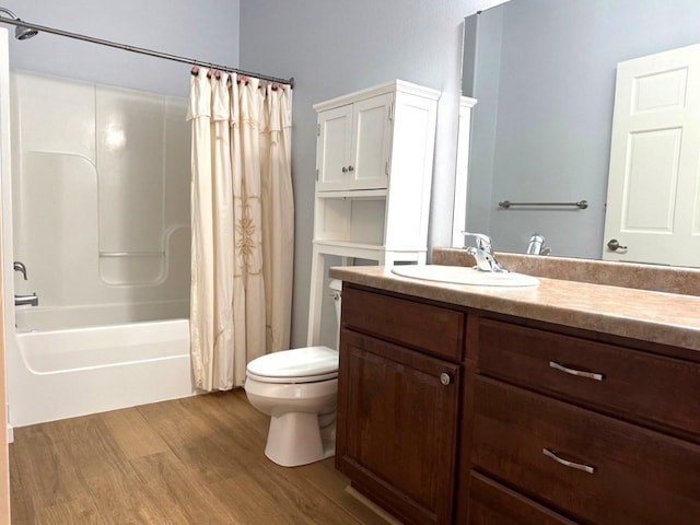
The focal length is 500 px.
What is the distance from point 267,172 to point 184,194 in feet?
3.00

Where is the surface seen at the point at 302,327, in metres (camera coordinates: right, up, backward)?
(-0.28, -0.38, -2.91)

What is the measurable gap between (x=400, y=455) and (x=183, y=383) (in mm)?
1604

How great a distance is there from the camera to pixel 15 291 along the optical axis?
2850mm

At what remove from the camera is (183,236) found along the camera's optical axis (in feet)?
11.3

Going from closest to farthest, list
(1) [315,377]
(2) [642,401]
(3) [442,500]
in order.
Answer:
(2) [642,401], (3) [442,500], (1) [315,377]

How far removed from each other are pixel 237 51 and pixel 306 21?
91 cm

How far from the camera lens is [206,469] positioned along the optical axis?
197 centimetres

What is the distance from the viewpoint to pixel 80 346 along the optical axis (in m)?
2.41

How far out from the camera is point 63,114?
2957 millimetres

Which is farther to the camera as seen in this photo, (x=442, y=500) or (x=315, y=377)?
(x=315, y=377)

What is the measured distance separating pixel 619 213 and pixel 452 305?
67 cm

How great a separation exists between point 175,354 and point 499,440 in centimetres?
195

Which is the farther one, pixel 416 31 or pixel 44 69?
pixel 44 69

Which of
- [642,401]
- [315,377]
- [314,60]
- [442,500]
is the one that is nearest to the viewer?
[642,401]

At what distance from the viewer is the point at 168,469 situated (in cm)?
196

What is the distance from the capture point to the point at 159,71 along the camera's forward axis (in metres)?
3.26

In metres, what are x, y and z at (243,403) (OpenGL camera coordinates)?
(-0.58, -0.76, -2.68)

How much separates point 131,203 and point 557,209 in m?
2.64

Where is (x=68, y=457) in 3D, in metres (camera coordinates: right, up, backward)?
(-1.15, -0.80, -2.02)

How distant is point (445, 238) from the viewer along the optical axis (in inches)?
83.2

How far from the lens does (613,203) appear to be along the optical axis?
1.57 meters

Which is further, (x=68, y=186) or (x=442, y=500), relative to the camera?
(x=68, y=186)
